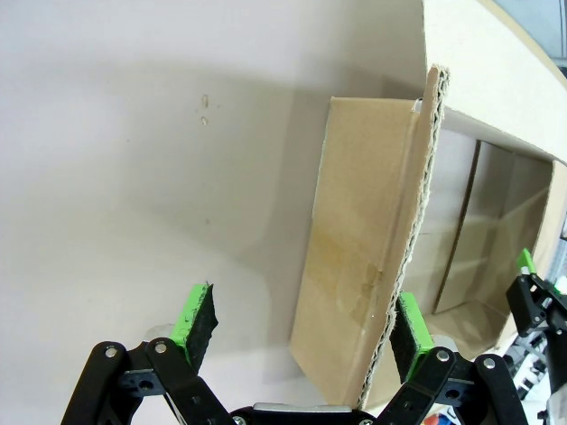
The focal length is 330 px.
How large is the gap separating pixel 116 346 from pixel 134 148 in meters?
0.163

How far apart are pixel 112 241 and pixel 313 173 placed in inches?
6.91

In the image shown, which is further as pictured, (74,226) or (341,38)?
(341,38)

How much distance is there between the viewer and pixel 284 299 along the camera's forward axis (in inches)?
12.21

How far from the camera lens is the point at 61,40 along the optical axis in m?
0.169

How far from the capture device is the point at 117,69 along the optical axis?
0.194m

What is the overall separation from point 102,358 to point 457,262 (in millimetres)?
440

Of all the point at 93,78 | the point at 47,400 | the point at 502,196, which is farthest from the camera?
the point at 502,196

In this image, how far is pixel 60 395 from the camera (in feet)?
0.783

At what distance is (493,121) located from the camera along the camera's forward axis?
0.203 meters

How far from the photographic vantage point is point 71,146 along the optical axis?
0.196 m

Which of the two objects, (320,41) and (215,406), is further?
(320,41)

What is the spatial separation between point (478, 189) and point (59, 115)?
46.2 centimetres

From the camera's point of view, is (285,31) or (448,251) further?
(448,251)

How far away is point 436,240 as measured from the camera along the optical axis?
375 mm

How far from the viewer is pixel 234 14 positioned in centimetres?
21.4

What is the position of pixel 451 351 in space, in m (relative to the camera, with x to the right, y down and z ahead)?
(0.055, 0.045, 0.091)

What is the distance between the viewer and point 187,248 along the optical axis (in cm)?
25.5

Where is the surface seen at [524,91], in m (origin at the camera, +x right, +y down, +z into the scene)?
(0.212, -0.108, 0.219)

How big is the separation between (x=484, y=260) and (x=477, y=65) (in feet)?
1.178

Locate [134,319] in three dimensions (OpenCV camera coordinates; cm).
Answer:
(-12.9, 9.3, 25.3)

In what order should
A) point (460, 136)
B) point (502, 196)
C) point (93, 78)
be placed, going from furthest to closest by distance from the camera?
point (502, 196), point (460, 136), point (93, 78)

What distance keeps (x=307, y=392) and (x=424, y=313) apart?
19.4 centimetres
